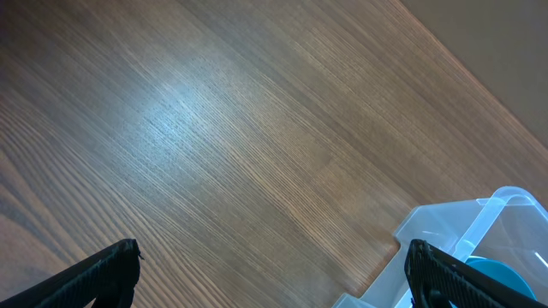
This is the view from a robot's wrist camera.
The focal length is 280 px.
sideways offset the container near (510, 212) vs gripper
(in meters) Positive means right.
0.252
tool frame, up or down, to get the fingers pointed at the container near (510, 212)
down
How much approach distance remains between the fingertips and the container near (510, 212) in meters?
0.166
